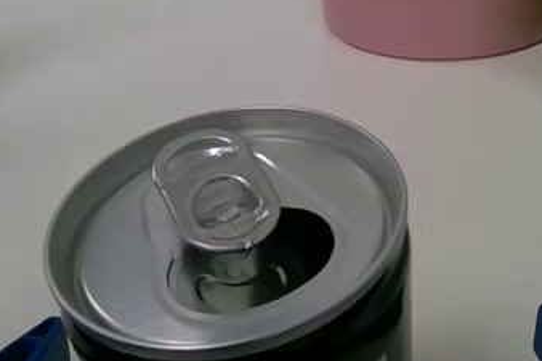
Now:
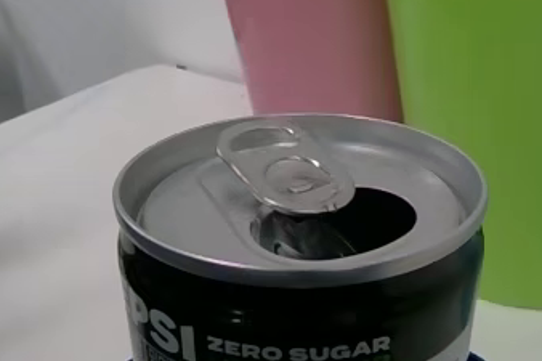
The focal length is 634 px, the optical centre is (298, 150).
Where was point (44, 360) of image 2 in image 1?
out of view
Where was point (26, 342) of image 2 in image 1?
out of view
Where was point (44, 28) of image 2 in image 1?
out of view
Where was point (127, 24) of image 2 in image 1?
out of view
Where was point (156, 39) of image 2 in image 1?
out of view
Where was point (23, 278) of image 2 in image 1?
out of view
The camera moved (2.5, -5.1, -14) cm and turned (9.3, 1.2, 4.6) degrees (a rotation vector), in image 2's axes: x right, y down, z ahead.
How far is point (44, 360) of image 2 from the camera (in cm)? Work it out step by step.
In image 1: out of view, so can't triangulate
Depth by eye ≈ 40.0 cm
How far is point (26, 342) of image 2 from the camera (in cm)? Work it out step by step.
In image 1: out of view, so can't triangulate
Depth by eye ≈ 42.0 cm
